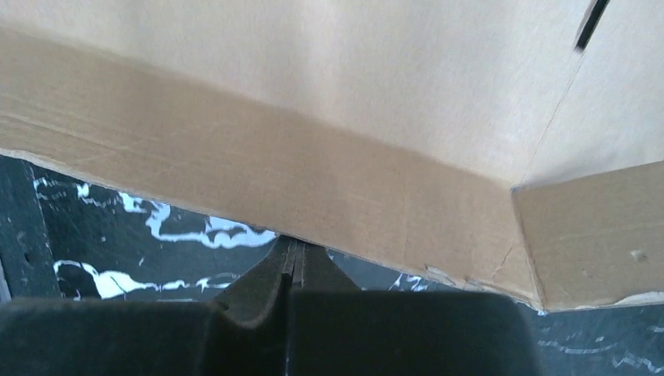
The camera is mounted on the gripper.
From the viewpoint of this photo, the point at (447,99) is 15.0 cm away.
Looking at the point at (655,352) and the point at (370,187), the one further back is the point at (655,352).
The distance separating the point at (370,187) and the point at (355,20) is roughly 6.0 cm.
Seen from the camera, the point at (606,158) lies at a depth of 15.7 cm.
